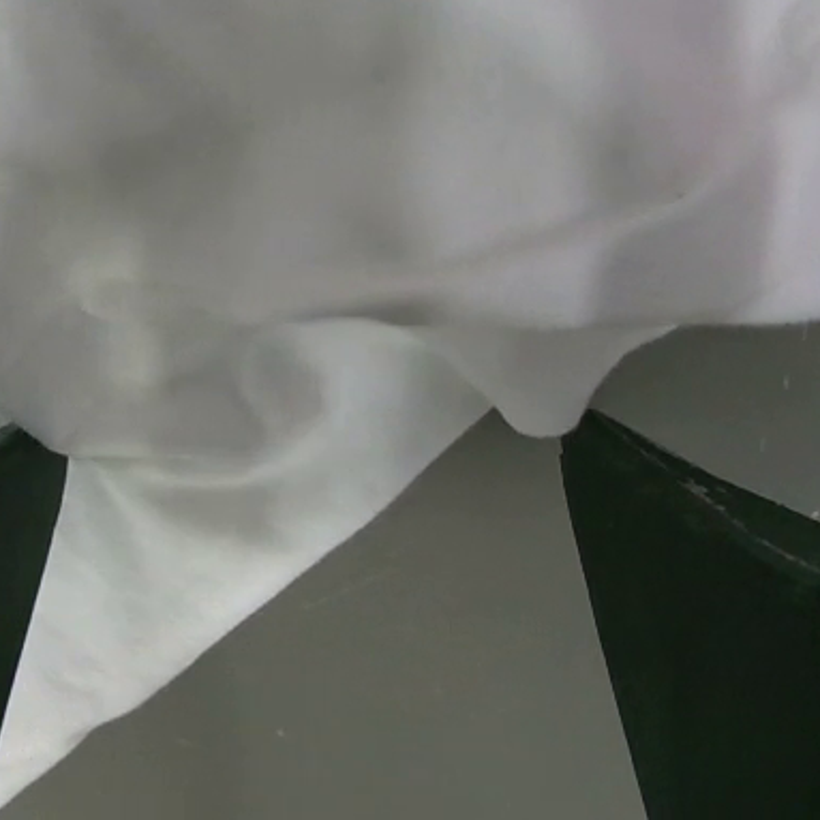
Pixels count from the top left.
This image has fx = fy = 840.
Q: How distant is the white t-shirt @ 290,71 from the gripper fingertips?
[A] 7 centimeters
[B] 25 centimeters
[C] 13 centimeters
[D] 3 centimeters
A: A
